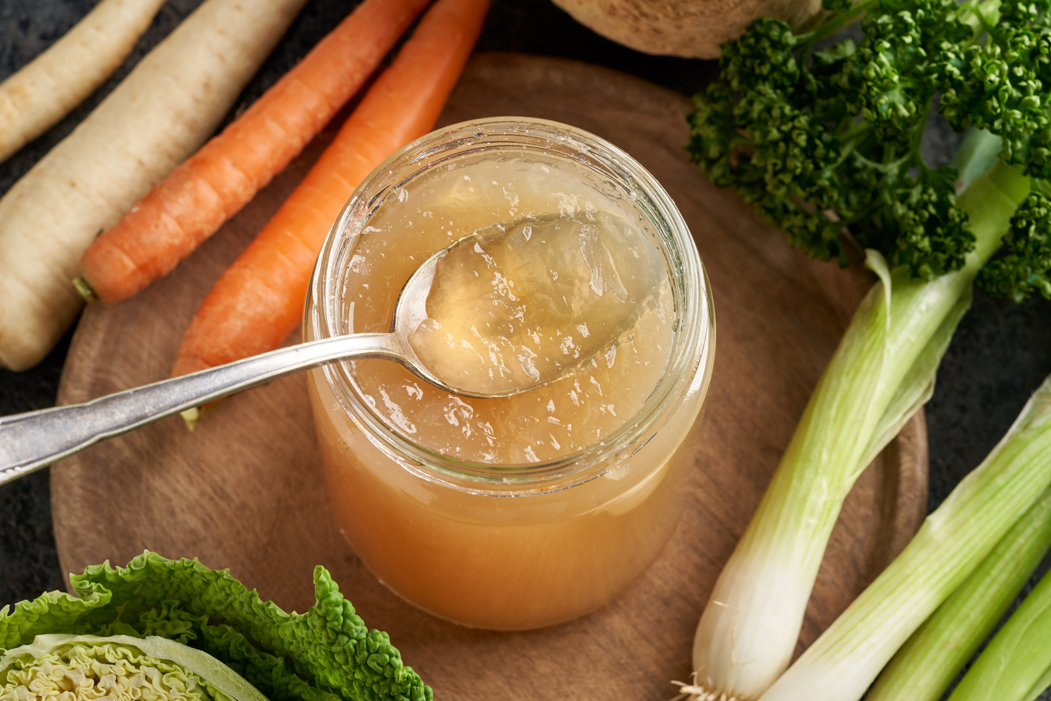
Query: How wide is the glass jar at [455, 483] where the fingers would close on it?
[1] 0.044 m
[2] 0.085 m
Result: 2
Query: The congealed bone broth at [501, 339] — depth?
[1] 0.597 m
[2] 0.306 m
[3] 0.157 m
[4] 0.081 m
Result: 2
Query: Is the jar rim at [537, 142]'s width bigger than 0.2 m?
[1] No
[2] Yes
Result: 1
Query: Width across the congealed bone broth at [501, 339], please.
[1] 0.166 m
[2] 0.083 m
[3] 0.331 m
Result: 2
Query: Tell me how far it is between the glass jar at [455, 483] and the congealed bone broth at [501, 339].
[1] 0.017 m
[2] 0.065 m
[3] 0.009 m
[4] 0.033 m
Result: 4
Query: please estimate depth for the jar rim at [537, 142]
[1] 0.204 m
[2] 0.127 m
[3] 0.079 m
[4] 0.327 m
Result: 4
